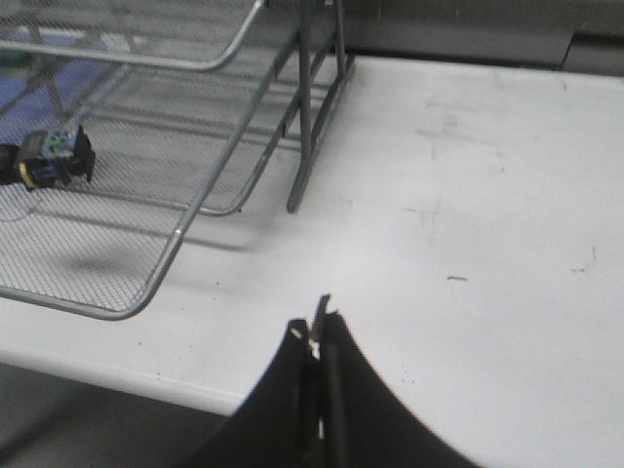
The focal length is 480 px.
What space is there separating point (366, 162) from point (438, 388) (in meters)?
0.240

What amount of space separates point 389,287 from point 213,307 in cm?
14.0

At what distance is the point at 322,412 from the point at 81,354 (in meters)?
0.318

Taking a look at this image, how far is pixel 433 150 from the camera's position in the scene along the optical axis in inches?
19.59

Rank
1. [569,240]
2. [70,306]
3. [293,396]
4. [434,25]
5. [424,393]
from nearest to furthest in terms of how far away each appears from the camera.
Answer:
[293,396]
[70,306]
[424,393]
[569,240]
[434,25]

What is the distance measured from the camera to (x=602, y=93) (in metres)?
0.559

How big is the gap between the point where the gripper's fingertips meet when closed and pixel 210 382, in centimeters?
24.2

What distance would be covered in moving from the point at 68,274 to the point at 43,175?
108mm

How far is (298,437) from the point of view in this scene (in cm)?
6.9

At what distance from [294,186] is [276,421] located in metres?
0.388

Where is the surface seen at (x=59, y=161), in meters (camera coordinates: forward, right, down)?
(0.323, -0.166, -0.041)

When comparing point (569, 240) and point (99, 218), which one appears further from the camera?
point (99, 218)

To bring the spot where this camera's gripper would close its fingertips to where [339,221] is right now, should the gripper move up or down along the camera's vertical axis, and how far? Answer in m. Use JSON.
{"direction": "up", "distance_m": 0.033}

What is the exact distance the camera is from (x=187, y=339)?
357 millimetres

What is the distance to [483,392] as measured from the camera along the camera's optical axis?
0.324 m

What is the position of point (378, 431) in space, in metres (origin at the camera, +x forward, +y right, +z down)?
(0.069, 0.010, 0.030)

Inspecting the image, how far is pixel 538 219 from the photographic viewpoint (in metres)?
0.427

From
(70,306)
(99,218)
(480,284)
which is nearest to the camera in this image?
(70,306)

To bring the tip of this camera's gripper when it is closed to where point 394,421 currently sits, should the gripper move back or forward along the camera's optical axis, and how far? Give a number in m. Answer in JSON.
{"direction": "back", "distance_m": 0.046}

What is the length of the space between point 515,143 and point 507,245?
143 mm

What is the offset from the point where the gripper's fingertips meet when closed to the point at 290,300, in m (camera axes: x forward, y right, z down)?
(0.261, -0.018, 0.029)

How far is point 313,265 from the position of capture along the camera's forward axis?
1.316 ft

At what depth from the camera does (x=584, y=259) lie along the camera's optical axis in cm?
39.6

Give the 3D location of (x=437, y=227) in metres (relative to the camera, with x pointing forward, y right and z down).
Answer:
(0.425, 0.113, 0.004)

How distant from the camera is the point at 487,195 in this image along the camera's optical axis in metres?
0.450

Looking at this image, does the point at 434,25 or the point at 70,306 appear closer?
the point at 70,306

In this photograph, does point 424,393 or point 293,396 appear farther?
point 424,393
